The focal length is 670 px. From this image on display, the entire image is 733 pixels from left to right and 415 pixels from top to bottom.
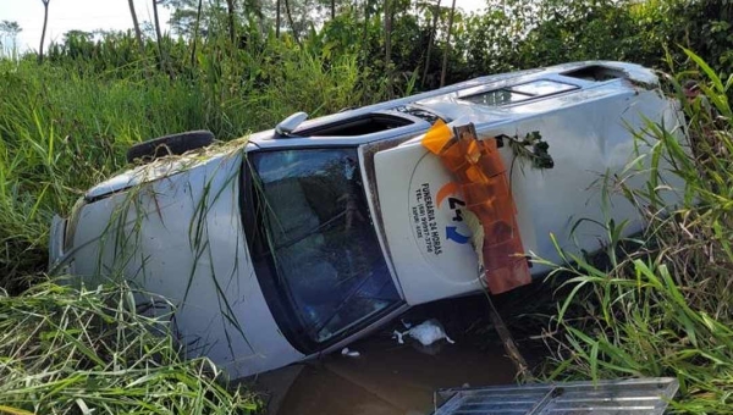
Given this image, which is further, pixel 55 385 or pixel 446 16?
pixel 446 16

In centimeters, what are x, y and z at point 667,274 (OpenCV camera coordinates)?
(111, 25, 246)

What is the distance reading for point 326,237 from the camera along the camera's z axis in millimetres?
3156

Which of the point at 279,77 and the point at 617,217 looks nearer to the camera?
the point at 617,217

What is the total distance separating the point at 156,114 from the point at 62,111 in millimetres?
712

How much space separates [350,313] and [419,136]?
3.00ft

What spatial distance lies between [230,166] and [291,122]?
44 centimetres

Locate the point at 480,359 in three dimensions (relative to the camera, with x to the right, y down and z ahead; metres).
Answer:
(0.59, 0.78, 3.44)

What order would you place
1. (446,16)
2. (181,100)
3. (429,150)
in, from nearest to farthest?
1. (429,150)
2. (181,100)
3. (446,16)

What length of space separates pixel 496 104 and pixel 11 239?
285 centimetres

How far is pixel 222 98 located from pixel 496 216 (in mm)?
3531

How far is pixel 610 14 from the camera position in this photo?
22.6 feet

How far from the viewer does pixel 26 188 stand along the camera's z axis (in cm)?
438

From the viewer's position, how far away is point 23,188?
14.3ft

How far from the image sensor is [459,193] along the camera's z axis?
3129 mm

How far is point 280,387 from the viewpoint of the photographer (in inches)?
129

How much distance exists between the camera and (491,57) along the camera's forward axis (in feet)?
24.8

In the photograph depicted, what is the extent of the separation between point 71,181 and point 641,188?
3506mm

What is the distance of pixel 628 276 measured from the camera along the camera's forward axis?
2.93 metres

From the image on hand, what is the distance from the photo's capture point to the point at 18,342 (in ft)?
8.66

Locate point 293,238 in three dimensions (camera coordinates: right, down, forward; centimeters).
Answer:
(-34, 15, 316)

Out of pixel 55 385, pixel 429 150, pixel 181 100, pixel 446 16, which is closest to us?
pixel 55 385

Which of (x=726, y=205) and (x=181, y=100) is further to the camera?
(x=181, y=100)
